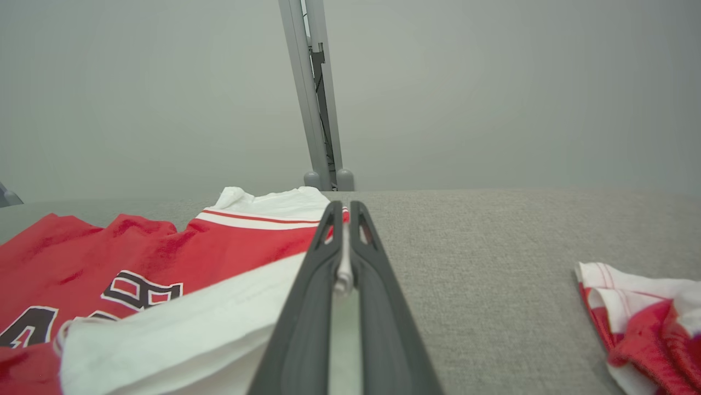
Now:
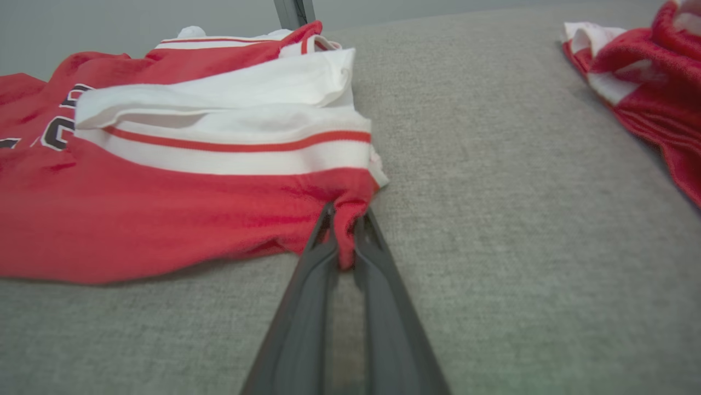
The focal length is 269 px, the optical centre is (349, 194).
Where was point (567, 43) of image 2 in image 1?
[584, 289]
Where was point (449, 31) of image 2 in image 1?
[468, 238]
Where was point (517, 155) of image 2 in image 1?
out of view
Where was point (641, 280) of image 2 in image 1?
out of view
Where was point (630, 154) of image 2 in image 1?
out of view
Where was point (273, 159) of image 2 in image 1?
out of view
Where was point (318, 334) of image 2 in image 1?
on the gripper
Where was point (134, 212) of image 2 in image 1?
out of view
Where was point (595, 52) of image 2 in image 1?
[612, 325]
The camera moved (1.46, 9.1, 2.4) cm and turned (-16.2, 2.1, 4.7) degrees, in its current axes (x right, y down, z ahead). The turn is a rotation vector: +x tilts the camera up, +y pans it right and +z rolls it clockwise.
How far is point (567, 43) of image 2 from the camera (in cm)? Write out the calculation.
Match in image 1: (584, 289)
Lens distortion: too large to triangulate
Depth ≈ 16.0 cm
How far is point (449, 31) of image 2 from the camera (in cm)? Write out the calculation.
Match in image 1: (468, 238)
Lens distortion: small
Without the rotation = (468, 238) rotated by (16.2, -2.1, -4.7) degrees = (456, 152)
Parallax in y = 152 − 31 = 121 px
Pixels from centre = 152 − 194 = -42 px
Depth = (focal length × move down − pixels from centre × move ahead) / parallax = (269 × 9.1 − (-42) × 2.4) / 121 = (2447.9 − (-100.8)) / 121 = 2548.7 / 121 = 21.1 cm
